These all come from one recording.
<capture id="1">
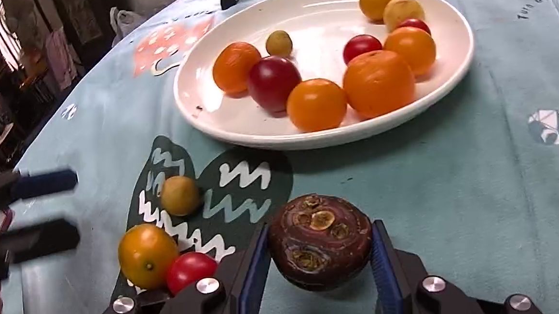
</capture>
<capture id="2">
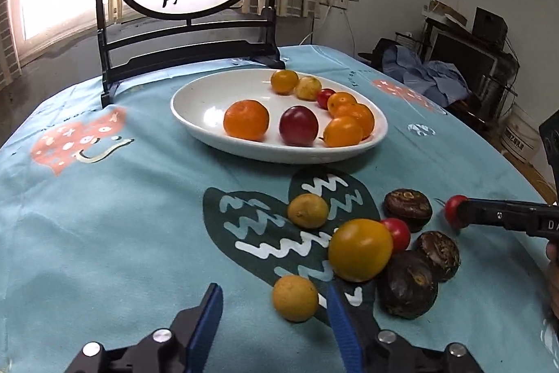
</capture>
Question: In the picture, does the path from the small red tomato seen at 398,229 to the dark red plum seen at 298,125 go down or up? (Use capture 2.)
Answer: up

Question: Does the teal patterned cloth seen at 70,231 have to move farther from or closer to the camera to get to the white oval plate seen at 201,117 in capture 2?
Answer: farther

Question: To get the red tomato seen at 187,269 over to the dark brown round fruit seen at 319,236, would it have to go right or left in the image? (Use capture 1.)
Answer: right

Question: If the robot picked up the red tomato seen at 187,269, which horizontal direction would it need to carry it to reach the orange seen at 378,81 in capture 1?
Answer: right

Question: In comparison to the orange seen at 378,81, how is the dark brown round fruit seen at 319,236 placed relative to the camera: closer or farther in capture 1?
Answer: closer

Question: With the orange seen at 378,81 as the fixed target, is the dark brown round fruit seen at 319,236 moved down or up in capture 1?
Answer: up

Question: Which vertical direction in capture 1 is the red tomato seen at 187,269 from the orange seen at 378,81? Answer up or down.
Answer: down

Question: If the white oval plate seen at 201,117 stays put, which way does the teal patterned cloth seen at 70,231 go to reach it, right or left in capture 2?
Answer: right

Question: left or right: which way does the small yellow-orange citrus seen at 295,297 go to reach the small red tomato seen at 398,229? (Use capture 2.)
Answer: right

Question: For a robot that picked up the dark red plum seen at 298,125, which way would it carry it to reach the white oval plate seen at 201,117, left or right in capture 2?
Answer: left

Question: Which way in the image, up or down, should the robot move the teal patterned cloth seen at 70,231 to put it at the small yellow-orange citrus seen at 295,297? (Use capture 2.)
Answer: down

